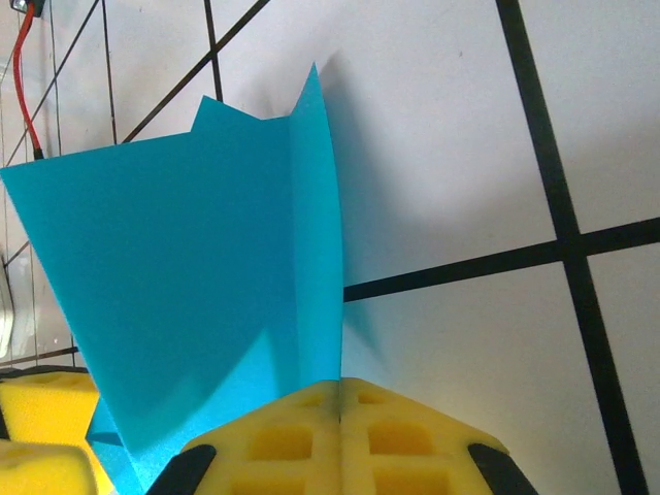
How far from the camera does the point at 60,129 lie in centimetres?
29.1

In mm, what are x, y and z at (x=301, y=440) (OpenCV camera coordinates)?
(-5, 33, 71)

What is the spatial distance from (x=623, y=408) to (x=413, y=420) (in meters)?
0.035

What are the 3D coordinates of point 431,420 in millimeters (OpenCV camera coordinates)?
(18, 29, 70)

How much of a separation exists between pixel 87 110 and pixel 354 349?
24.2cm

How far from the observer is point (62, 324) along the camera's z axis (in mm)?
286

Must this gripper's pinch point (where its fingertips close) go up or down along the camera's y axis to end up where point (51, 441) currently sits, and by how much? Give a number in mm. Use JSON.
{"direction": "down", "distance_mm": 31}

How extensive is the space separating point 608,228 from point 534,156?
1.9cm

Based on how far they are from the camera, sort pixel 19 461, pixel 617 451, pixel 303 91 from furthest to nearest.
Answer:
pixel 303 91, pixel 19 461, pixel 617 451

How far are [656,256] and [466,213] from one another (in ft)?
0.109

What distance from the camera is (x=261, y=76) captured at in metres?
0.134

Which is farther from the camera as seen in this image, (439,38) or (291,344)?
(291,344)

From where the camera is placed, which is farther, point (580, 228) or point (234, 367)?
point (234, 367)

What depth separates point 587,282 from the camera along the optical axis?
7.2 centimetres

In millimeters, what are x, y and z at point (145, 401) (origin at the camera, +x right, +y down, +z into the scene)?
(-48, 39, 106)

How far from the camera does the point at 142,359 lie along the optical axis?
4.12 inches

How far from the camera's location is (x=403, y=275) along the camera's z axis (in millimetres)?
97

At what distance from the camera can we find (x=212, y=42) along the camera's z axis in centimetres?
15.4

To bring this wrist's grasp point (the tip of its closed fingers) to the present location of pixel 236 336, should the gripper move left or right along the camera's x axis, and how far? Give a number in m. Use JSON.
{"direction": "left", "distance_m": 0.027}

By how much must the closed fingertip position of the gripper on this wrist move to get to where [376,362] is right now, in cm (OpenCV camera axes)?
(1.0, -0.7, 0.9)

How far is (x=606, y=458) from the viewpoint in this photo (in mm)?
70

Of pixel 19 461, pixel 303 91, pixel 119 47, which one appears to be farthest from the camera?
pixel 119 47

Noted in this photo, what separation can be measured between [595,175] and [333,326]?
6.3 cm

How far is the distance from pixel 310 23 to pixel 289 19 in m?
0.011

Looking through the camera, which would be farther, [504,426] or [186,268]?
[186,268]

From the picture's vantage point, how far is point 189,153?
109 millimetres

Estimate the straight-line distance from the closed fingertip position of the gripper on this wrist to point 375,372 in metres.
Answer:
0.014
